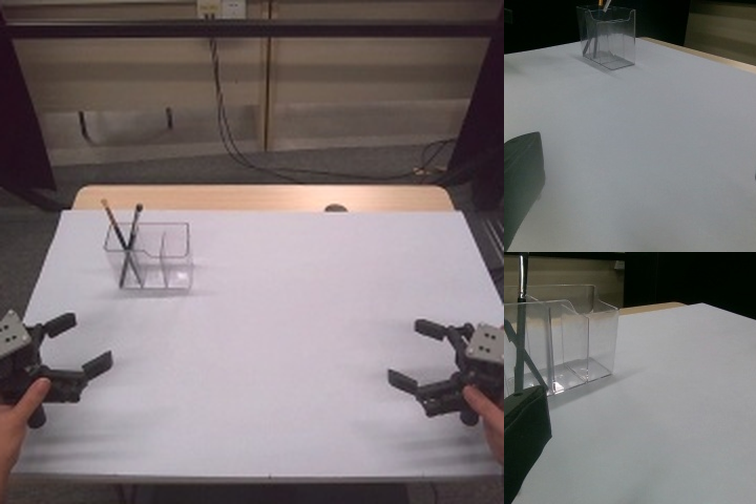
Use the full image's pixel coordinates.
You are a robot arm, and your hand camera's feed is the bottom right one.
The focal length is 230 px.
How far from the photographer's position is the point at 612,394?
0.268 m

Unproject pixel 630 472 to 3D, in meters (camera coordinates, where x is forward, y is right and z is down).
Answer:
(0.183, 0.001, 0.076)

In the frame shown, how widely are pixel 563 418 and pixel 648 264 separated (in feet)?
4.800

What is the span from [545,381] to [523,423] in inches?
6.76

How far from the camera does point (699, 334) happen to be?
1.575 ft

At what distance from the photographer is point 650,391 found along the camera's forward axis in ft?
0.927

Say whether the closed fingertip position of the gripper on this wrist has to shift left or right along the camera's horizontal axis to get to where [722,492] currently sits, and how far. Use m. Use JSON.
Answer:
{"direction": "right", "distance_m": 0.059}

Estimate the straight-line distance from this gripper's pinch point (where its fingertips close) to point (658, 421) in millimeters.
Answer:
131

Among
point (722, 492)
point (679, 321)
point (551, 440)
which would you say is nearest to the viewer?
point (722, 492)

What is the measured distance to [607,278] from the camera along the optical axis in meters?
1.827

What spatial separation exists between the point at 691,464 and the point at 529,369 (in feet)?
0.558

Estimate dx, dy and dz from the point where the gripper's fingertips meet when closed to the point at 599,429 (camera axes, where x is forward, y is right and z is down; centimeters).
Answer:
(10.5, -4.3, 4.2)

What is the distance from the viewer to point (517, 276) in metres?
1.347

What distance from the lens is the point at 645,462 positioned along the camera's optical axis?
19.2 centimetres

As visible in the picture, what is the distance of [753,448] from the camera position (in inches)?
8.62

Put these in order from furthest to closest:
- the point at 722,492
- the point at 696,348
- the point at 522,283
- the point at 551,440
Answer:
the point at 696,348
the point at 522,283
the point at 551,440
the point at 722,492

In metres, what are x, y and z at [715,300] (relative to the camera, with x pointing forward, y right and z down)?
(1.337, 0.511, -0.461)

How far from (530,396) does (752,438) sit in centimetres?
22.9

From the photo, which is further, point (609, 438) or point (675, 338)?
point (675, 338)

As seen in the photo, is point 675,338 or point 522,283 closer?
point 522,283

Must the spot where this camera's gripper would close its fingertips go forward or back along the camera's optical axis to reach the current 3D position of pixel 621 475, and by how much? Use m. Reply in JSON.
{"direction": "forward", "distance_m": 0.067}

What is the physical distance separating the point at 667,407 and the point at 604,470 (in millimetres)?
106

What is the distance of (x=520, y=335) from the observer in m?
0.196

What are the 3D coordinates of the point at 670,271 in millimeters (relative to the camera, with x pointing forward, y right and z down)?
(1512, 272, -714)

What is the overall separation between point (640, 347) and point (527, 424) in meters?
0.327

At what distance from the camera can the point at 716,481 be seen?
0.184m

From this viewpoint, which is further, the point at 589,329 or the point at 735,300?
the point at 735,300
